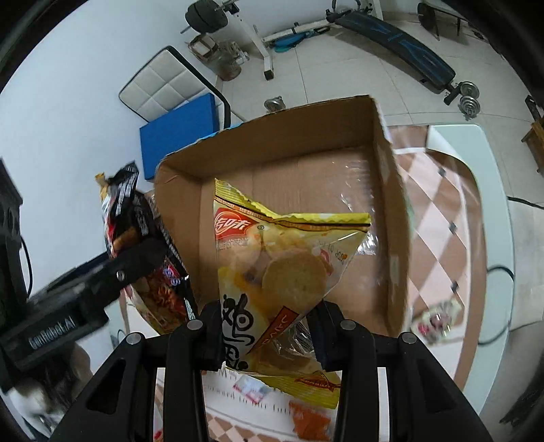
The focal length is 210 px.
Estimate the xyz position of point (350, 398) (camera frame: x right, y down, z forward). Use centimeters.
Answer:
(2.1, 4.4, 3.9)

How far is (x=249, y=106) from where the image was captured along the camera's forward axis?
1311 millimetres

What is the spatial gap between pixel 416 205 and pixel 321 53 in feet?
5.154

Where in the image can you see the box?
(391, 190)

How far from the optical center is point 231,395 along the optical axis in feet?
1.064

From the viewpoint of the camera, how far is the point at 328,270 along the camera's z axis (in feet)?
0.247

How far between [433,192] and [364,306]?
0.612ft

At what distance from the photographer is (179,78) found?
0.658 metres

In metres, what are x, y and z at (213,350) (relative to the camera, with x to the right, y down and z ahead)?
(-0.020, 0.041, 0.061)

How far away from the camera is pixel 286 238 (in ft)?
0.252

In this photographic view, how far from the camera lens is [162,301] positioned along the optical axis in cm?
13.0

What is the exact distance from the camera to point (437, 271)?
215mm

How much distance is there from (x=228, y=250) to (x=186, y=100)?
1.006 metres

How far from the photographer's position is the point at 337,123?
215 millimetres

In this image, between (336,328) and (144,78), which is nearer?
(336,328)

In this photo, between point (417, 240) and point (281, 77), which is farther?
point (281, 77)

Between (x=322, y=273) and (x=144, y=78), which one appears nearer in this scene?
(x=322, y=273)

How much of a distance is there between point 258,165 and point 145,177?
2.596 feet
